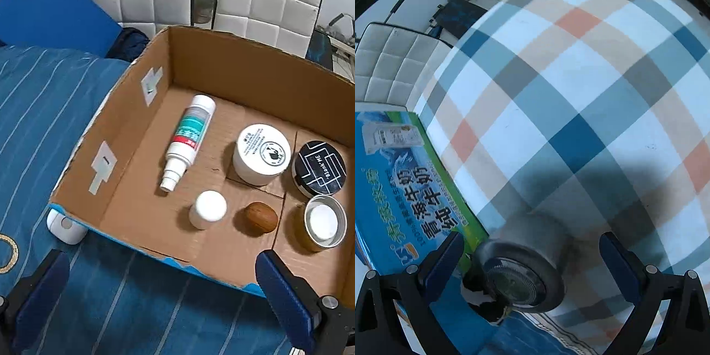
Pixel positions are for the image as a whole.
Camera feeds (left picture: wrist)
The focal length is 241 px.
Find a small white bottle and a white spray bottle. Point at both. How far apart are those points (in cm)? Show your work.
Small white bottle: at (208, 209), depth: about 23.0 cm
White spray bottle: at (189, 139), depth: about 27.3 cm
Difference across the image: about 7.7 cm
Depth difference = 27.3 - 23.0 = 4.3 cm
Straight-line distance = sqrt(difference across the image^2 + depth difference^2) = sqrt(7.7^2 + 4.3^2) = 8.8 cm
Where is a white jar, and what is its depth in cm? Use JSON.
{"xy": [262, 153], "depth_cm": 25.8}
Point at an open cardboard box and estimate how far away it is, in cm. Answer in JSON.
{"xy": [238, 61], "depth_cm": 26.5}
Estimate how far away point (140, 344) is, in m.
0.223
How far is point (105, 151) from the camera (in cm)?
24.1
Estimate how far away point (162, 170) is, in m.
0.296
